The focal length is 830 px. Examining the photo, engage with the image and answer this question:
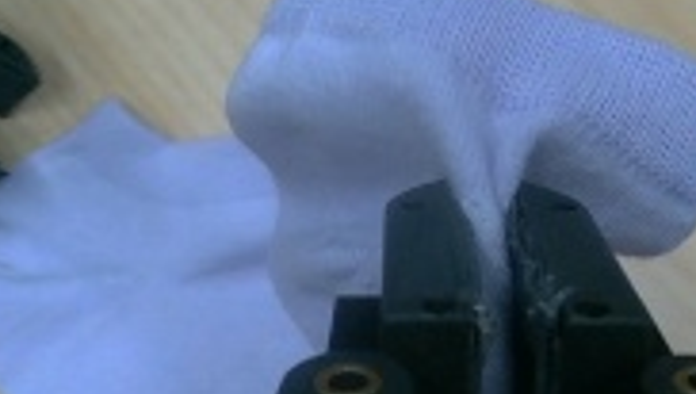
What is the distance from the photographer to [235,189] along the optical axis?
7.94 inches

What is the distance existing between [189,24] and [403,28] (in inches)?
6.27

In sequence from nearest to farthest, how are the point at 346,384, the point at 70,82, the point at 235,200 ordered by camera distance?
the point at 346,384
the point at 235,200
the point at 70,82

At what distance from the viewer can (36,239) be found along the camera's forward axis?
0.683 feet

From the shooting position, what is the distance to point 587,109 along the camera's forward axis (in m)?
0.098

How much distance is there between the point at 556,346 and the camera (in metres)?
0.073

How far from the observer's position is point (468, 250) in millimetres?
84

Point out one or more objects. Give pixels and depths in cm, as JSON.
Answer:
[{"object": "sock", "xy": [487, 86], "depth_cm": 9.8}]

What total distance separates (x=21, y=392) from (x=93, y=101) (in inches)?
3.19

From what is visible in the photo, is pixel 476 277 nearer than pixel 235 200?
Yes

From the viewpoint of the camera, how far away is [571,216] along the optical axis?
3.59 inches

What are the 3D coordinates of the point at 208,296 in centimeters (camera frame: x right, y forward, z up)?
(-3.3, 19.9, -2.4)

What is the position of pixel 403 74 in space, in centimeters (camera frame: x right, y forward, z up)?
(0.6, 9.4, 1.4)

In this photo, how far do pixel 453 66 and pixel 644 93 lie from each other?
2.3 cm

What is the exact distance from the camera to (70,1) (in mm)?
248

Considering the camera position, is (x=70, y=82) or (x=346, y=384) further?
(x=70, y=82)

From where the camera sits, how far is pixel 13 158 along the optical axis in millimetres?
224

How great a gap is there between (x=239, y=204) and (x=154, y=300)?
0.030 metres
